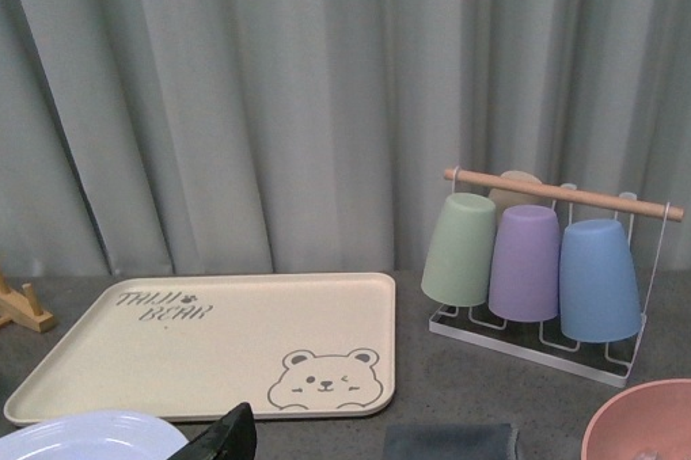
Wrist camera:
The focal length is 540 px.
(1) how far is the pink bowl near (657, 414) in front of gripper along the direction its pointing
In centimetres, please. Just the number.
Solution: 24
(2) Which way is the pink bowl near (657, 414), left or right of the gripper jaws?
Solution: right
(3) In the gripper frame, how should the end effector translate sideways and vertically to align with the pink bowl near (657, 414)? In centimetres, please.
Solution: right 17 and down 22
